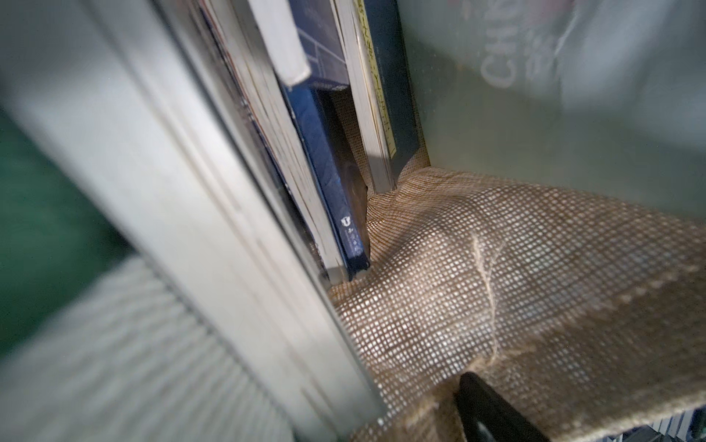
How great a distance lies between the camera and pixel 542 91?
0.118 m

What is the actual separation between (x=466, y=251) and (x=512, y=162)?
0.262ft

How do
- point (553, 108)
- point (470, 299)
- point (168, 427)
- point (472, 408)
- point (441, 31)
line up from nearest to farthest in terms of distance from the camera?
1. point (168, 427)
2. point (472, 408)
3. point (470, 299)
4. point (553, 108)
5. point (441, 31)

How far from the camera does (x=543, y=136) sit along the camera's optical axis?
0.125 m

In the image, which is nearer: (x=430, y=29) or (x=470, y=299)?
(x=470, y=299)

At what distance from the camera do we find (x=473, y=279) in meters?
0.096

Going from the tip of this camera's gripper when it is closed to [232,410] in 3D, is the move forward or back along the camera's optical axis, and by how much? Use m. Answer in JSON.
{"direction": "back", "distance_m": 0.038}

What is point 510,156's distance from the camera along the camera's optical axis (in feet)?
0.476

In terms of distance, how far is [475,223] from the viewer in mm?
107

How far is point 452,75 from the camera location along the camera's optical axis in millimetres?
156

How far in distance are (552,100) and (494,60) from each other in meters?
0.037

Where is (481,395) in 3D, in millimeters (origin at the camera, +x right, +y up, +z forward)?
(38, -44, 70)

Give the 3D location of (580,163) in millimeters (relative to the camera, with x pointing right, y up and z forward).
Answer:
(110, 30, 116)

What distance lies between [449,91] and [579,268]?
0.123 metres

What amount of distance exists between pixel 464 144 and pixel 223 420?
0.185 metres

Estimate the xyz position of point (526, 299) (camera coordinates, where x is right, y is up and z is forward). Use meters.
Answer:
(0.066, -0.024, 0.091)

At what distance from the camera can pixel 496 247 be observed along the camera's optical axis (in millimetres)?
101

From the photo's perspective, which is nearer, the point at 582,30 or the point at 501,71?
the point at 582,30

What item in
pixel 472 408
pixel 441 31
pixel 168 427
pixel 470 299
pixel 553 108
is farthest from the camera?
pixel 441 31

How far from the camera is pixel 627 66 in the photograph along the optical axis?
0.091 metres

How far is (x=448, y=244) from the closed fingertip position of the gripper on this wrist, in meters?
0.062

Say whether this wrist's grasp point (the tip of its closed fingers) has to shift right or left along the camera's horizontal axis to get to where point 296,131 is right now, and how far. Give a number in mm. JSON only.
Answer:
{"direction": "left", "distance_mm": 18}

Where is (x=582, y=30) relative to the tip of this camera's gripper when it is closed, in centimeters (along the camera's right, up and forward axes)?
(9.4, 12.5, 0.3)

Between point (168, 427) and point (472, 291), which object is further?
point (472, 291)

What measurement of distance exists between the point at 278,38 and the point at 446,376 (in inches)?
4.25

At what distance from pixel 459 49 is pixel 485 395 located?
16.5 centimetres

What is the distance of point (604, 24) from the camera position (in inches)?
3.65
